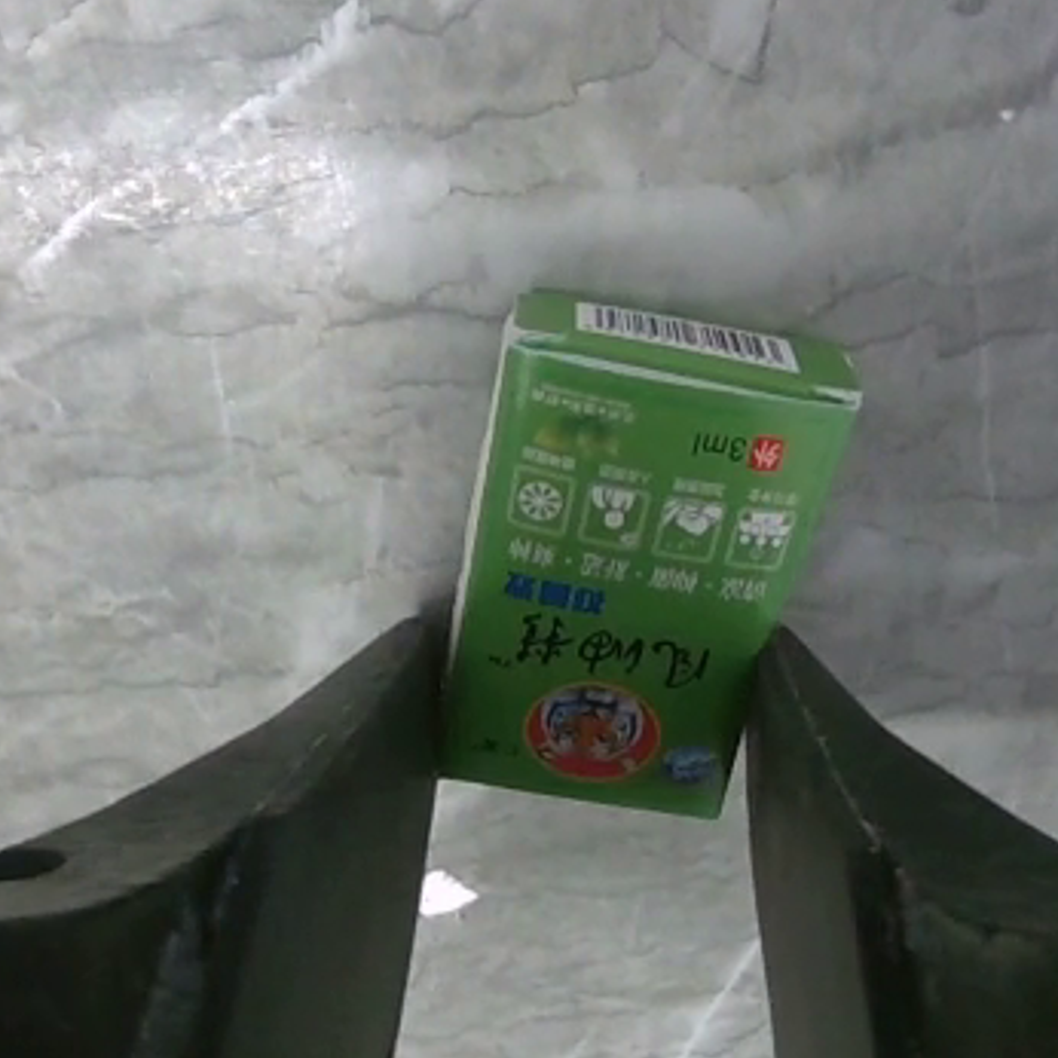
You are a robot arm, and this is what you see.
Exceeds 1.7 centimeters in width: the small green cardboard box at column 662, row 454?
Yes.
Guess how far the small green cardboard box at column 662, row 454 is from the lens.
11.9 centimeters.
